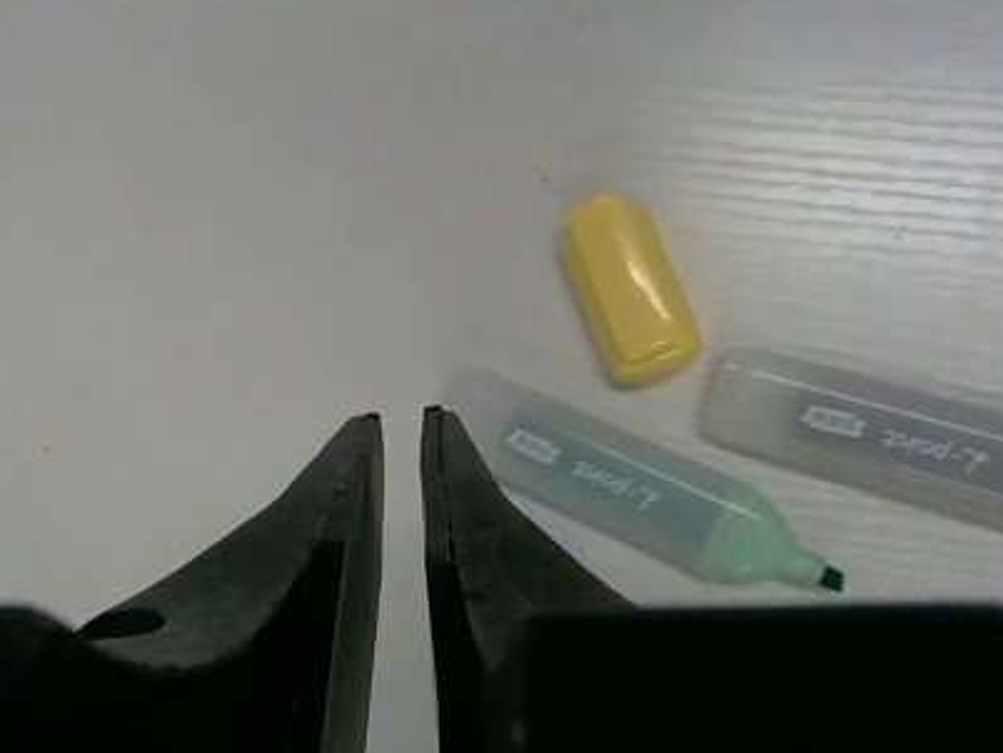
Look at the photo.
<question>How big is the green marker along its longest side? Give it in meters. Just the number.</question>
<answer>0.099</answer>
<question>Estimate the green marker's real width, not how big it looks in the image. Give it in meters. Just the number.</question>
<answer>0.023</answer>
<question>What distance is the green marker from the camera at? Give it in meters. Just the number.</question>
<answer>0.236</answer>
